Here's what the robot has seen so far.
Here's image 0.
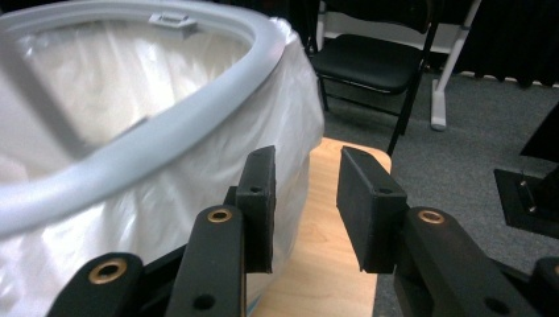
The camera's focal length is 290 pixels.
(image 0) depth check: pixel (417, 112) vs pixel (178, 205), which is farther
Pixel (417, 112).
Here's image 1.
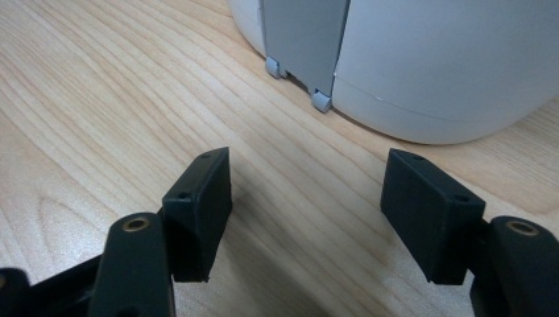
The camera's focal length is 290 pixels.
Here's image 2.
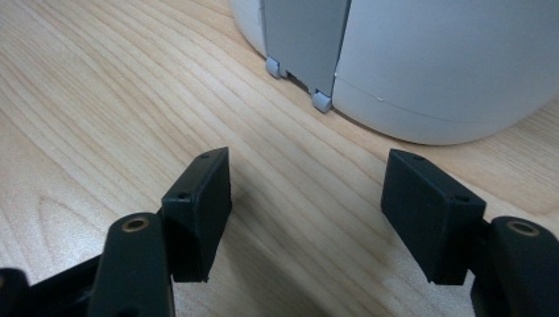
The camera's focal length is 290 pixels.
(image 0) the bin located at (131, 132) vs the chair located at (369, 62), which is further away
The chair.
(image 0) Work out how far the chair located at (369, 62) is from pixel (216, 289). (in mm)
1147 mm.
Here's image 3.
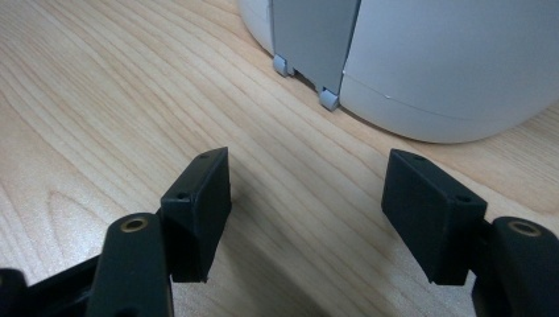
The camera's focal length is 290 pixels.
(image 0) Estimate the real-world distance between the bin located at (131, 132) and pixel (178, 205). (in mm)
29 mm.
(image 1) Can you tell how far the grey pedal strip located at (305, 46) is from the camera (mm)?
109 mm.
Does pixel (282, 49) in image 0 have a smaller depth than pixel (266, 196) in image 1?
No.
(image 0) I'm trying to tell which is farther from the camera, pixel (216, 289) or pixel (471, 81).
Pixel (471, 81).
